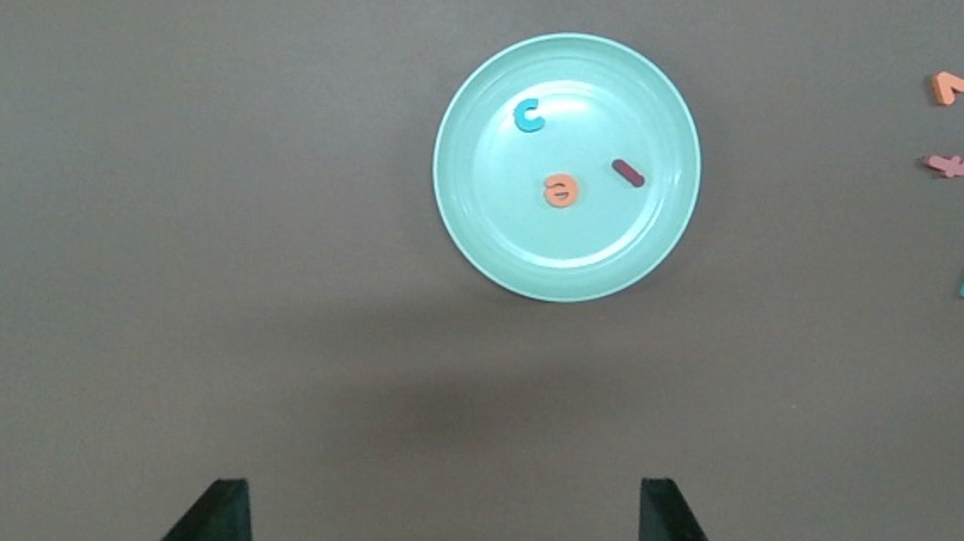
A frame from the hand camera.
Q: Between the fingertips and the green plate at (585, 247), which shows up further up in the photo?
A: The green plate at (585, 247)
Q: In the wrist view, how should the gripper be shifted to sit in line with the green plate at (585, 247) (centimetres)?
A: Right: 8.4 cm and up: 2.9 cm
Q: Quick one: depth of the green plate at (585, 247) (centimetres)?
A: 51.1 cm
